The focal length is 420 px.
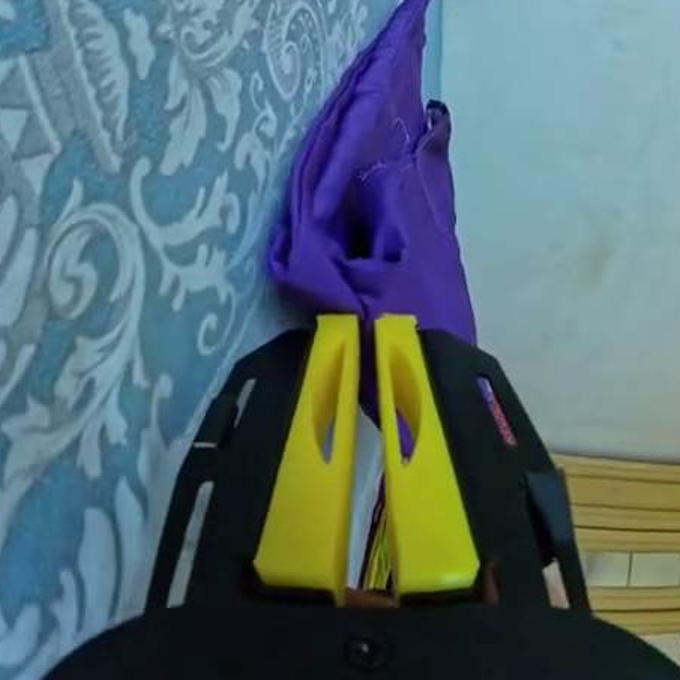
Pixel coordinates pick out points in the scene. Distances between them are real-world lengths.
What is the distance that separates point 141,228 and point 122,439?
6.6 centimetres

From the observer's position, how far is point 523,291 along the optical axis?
1.396 metres

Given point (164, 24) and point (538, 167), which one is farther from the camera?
point (538, 167)

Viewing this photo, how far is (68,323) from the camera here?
0.319 ft

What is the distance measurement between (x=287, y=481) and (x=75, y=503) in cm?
7.2

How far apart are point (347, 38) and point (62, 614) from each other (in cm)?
37.9

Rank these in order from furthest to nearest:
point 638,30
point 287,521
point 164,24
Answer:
point 638,30, point 164,24, point 287,521

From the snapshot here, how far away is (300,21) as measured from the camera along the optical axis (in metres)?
0.199

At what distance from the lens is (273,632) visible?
0.050 metres

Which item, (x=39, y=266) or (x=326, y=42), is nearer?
(x=39, y=266)

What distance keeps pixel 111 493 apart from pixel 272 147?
0.172 meters

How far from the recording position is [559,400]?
183.6 centimetres

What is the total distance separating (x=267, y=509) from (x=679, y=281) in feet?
5.199

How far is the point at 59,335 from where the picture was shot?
94mm

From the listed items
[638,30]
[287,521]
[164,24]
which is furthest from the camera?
[638,30]

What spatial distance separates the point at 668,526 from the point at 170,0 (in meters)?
2.746

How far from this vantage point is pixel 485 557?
2.50 inches

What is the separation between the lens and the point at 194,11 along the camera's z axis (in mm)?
115

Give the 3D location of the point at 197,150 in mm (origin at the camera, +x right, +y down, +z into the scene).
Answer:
(-52, -68, 140)

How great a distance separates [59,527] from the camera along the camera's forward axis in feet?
0.310

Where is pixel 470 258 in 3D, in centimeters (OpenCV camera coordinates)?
(43.3, -27.0, 134.9)

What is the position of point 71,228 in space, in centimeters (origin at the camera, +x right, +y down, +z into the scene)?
(-6.8, -2.7, 9.3)

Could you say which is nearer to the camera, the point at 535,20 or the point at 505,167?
the point at 535,20
